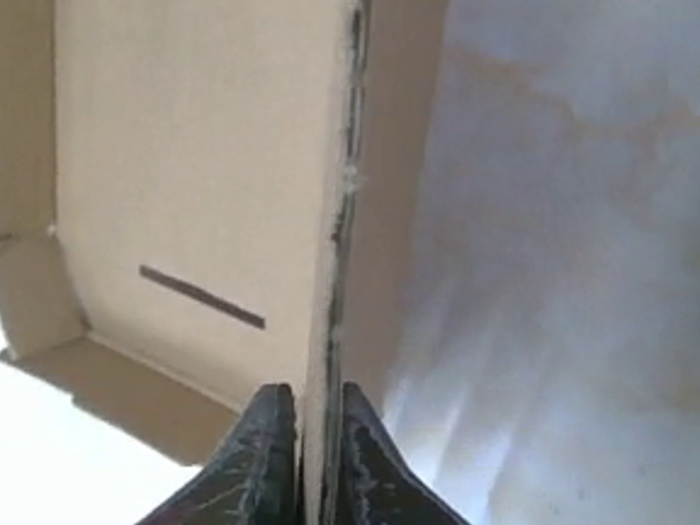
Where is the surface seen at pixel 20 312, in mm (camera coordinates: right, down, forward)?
(-103, 16, 328)

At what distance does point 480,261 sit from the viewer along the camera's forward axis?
0.318 meters

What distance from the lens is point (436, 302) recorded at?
32.2cm

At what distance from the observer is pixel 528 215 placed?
312 millimetres

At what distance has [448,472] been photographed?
316 mm

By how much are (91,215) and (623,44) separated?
0.168 m

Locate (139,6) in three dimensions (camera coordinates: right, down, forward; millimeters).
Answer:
(-60, -73, 297)

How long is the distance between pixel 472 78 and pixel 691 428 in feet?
0.399

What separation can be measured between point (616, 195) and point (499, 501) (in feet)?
0.311

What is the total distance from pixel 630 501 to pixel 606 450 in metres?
0.015

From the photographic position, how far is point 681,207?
29.1cm

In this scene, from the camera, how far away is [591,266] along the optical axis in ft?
0.989

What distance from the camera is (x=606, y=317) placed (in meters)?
0.298

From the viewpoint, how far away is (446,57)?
1.078 ft

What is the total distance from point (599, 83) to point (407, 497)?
228 millimetres

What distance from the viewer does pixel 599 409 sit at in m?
0.297

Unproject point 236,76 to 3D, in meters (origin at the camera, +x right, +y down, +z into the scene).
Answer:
(-0.031, -0.051, 0.288)
